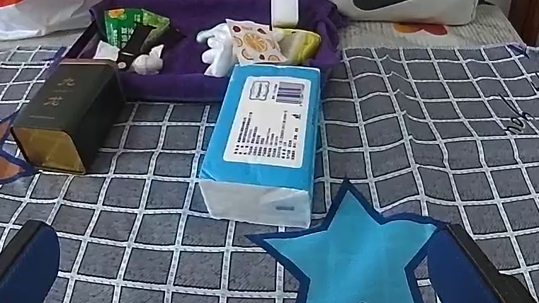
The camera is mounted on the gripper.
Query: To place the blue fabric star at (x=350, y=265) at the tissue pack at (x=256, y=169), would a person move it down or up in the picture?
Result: up
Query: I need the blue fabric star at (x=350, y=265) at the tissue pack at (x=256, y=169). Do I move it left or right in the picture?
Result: left
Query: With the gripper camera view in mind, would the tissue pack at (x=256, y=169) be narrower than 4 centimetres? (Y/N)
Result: N.
